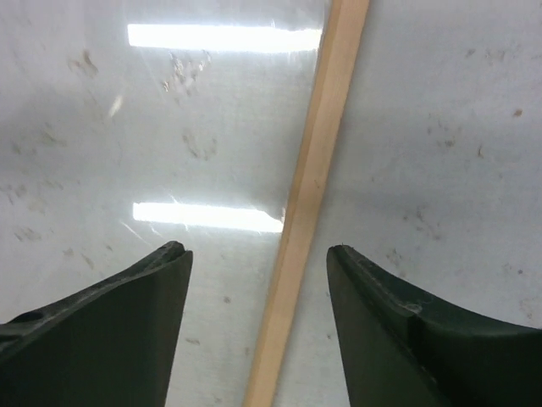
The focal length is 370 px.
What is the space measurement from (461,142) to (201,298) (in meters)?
0.203

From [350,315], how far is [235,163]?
0.152 meters

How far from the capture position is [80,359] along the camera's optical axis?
0.064m

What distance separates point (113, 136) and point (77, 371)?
212mm

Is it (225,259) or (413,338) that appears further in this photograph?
(225,259)

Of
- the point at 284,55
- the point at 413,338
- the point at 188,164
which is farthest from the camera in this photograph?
the point at 188,164

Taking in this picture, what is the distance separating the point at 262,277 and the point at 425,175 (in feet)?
0.419

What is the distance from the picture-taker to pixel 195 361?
0.919 feet

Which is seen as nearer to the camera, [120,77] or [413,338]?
[413,338]

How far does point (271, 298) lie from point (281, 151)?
0.328ft

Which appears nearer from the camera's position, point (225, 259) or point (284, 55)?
point (284, 55)

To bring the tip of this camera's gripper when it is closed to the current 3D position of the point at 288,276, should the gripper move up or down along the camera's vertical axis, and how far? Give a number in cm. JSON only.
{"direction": "down", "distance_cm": 2.9}

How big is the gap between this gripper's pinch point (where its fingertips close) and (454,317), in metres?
0.088

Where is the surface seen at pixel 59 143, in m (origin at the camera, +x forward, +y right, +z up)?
(0.252, -0.148, 0.042)

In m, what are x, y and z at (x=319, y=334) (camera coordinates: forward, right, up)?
(0.264, 0.035, -0.094)

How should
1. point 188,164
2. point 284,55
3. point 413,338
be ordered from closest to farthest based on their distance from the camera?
1. point 413,338
2. point 284,55
3. point 188,164

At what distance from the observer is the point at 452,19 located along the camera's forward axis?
21.1 cm

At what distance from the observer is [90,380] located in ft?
0.221

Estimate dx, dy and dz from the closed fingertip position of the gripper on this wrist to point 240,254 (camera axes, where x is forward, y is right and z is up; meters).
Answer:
(0.108, -0.016, -0.018)

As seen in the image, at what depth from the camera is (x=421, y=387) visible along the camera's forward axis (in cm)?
6.3

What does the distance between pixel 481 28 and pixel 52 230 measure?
0.312 m

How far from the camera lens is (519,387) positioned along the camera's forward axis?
0.044 meters

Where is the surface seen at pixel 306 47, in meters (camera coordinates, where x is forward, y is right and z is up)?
(0.222, 0.021, 0.095)

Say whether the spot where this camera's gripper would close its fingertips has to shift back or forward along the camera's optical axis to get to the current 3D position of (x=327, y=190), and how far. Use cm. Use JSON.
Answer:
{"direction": "forward", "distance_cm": 9.1}

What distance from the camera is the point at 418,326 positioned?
2.58 inches

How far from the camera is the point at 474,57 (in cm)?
21.4

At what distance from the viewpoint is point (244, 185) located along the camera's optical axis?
24.6cm
